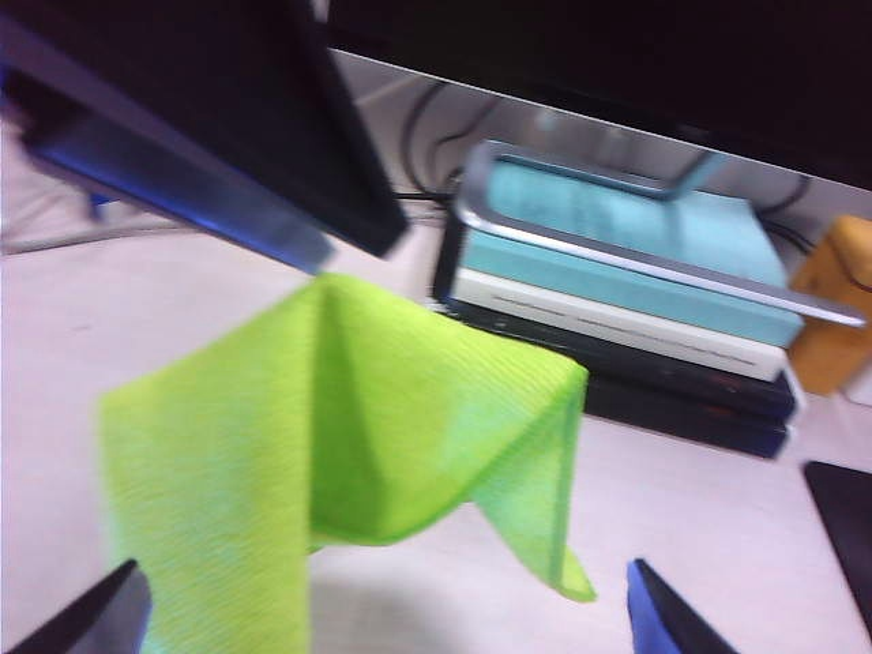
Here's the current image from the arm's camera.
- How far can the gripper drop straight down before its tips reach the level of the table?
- About 23.6 centimeters.
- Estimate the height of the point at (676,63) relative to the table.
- About 23.1 centimeters.
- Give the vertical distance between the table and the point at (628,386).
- About 2.9 centimeters.
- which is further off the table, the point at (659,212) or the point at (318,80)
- The point at (318,80).
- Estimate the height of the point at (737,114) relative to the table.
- About 21.0 centimeters.
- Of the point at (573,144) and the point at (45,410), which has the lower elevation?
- The point at (45,410).
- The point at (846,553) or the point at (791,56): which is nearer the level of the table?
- The point at (846,553).
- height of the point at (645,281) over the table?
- About 9.6 centimeters.
